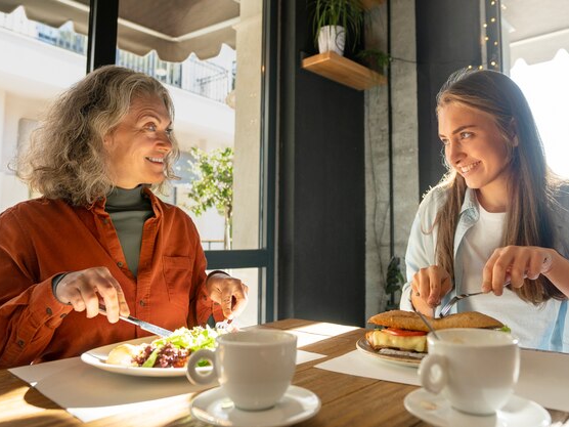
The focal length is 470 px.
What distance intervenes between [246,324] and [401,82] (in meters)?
1.98

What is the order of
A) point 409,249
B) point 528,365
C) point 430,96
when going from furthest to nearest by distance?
point 430,96, point 409,249, point 528,365

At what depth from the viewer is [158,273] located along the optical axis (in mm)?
1412

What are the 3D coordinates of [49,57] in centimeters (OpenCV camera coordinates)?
(-102, -67, 205)

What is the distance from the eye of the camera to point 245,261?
278 centimetres

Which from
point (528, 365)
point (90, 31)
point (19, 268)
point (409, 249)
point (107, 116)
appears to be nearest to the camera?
point (528, 365)

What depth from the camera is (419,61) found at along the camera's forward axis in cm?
322

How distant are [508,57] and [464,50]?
28cm

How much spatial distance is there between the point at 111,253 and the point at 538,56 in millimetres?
2810

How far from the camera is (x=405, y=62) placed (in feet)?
10.7

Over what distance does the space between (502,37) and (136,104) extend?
8.29ft

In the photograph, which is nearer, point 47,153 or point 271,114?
point 47,153

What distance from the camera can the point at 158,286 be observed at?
1.39m

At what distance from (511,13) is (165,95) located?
2.52 meters

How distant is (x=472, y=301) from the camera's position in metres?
1.49

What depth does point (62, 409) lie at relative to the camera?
0.69 meters

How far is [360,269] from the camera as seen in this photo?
338 cm

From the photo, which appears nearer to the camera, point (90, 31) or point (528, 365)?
point (528, 365)

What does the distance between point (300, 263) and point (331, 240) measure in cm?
34

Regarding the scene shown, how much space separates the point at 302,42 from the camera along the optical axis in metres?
3.08

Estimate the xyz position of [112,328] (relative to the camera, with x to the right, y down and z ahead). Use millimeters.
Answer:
(-451, 300, 1238)

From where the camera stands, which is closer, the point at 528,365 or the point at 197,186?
the point at 528,365

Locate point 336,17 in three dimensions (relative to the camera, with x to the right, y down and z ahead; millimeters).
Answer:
(333, -1256, 2993)
